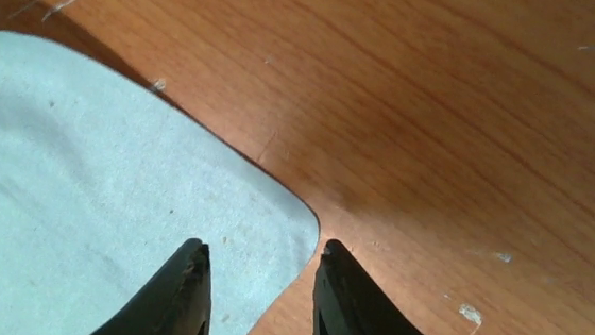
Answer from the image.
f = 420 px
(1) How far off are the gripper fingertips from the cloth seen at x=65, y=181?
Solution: 7.9 cm
